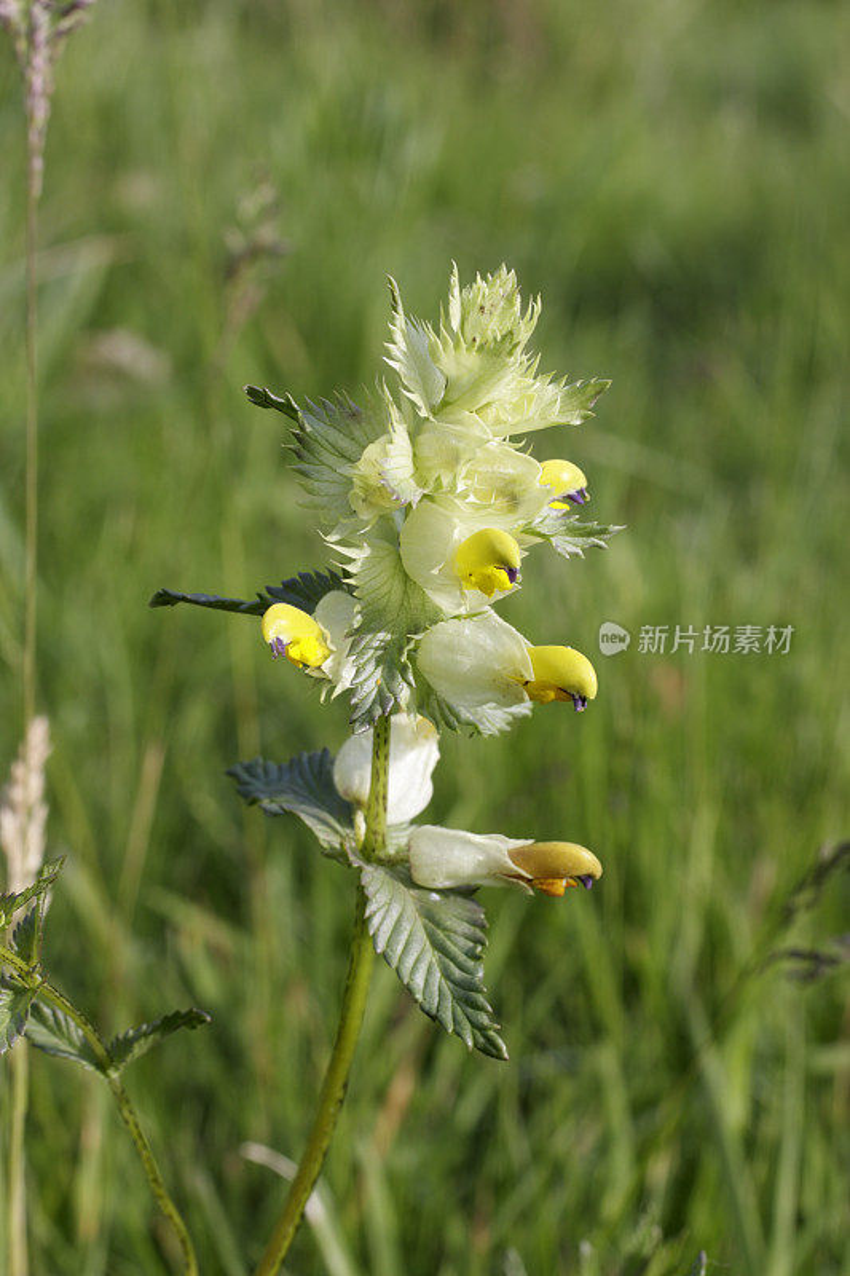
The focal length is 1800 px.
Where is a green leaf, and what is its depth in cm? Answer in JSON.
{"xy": [283, 592], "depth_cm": 18.9}
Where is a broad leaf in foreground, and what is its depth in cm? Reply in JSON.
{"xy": [434, 953], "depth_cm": 18.1}
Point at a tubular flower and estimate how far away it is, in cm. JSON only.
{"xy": [498, 862], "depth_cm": 19.1}
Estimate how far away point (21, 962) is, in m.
0.181
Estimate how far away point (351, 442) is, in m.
0.181
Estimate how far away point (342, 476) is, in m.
0.182
